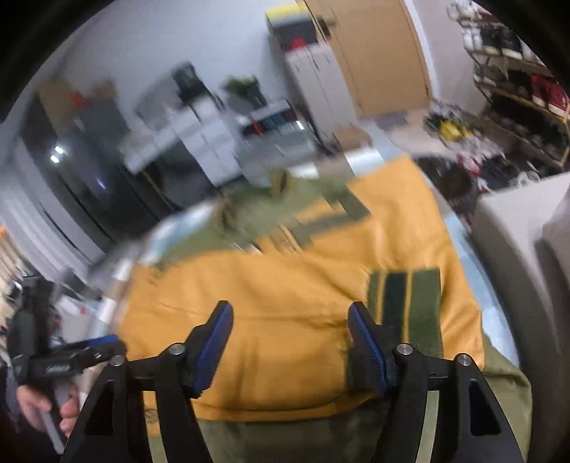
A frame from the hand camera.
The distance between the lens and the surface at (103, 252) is 77 in.
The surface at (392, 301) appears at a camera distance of 5 in.
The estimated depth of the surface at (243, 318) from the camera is 8 in.
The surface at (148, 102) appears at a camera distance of 49 in.
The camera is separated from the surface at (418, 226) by 7 in.
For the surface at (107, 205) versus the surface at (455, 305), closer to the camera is the surface at (455, 305).
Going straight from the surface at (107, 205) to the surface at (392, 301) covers 92 in.
